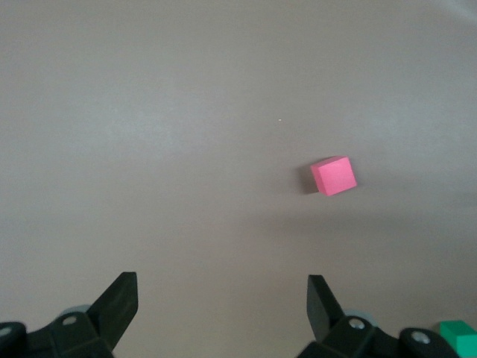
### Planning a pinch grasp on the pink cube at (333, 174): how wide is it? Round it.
7 centimetres

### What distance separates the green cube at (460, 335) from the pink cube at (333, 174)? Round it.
44 centimetres

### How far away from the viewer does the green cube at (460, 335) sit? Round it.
59 centimetres

